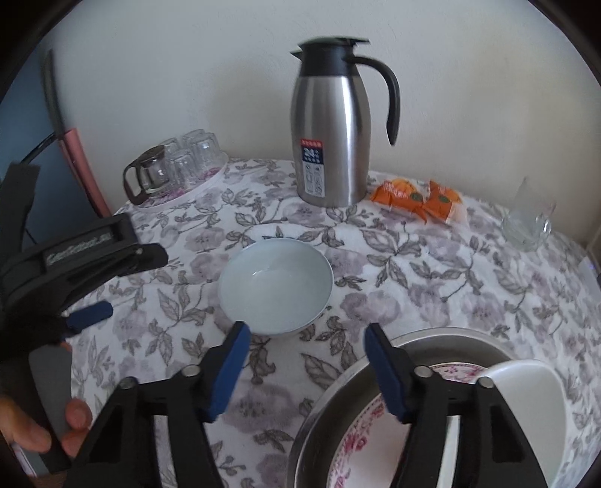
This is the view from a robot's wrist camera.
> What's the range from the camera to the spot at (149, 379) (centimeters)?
Estimated at 20.0 centimeters.
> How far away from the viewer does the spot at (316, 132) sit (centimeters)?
Roughly 28.2 centimeters.
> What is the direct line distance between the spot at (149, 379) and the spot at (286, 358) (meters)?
I'd say 0.169 meters.
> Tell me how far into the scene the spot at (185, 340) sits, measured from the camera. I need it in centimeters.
The depth is 23.4 centimeters.
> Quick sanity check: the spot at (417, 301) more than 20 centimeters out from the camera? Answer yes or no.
Yes
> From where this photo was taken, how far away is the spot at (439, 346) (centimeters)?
Somewhere near 16.0 centimeters.
